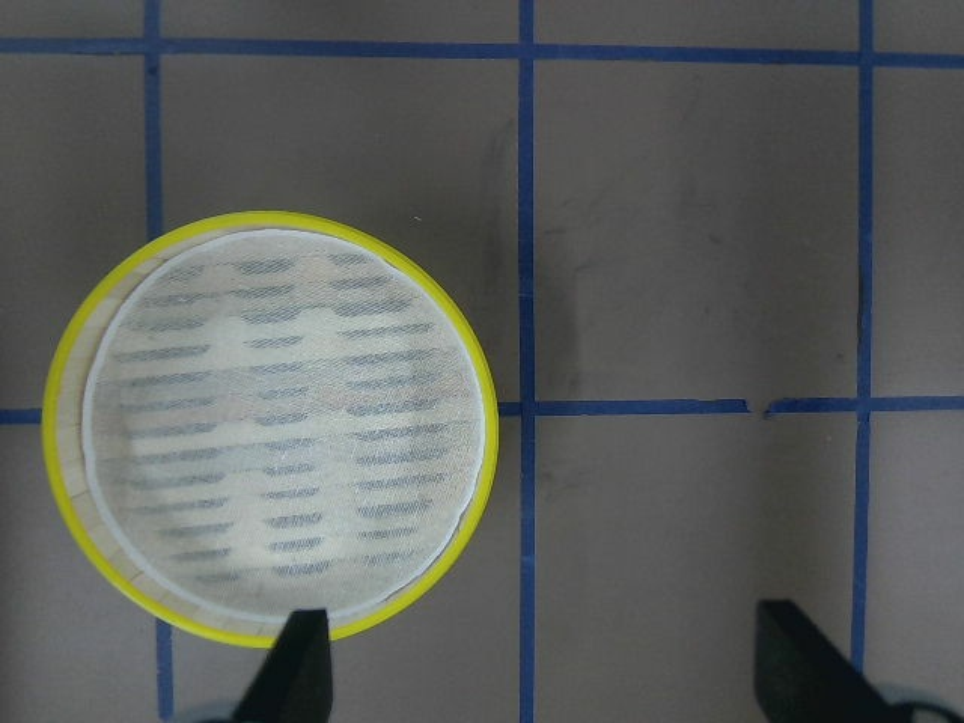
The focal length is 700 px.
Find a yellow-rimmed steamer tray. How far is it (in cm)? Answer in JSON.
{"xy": [273, 417], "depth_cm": 41.2}
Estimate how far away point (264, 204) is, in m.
0.47
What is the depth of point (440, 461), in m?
0.41
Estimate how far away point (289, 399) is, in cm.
41.0
